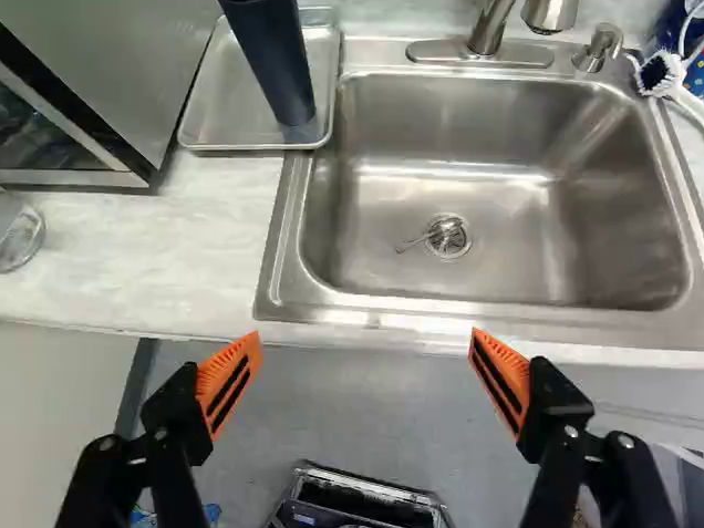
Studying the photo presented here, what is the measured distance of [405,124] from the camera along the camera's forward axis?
22.11 inches

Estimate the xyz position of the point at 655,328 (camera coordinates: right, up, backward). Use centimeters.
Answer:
(38.5, -8.1, -30.7)

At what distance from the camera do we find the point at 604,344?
12.05 inches

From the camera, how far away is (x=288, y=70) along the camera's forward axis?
1.182 ft

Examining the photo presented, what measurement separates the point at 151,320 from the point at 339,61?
20.47 inches

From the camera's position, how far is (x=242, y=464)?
997 mm

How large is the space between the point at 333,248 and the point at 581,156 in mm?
543

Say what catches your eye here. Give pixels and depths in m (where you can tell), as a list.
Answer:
- white brush (662, 74)
- dark blue cup (272, 55): 0.339 m
- metal tray (210, 110): 0.466 m
- faucet (490, 26): 0.412 m
- steel sink (485, 198): 0.614 m

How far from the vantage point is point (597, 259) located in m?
0.47

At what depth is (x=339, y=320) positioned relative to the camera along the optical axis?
1.103ft

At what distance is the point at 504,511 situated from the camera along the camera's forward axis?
2.981ft

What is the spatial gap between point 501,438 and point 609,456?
119.8cm

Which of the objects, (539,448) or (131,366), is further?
(131,366)

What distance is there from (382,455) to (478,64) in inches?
47.87

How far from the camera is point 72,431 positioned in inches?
32.87

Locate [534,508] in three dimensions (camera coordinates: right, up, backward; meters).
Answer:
(0.056, -0.075, -0.074)

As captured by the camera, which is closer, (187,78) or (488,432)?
(187,78)

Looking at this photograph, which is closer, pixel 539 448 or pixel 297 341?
pixel 539 448
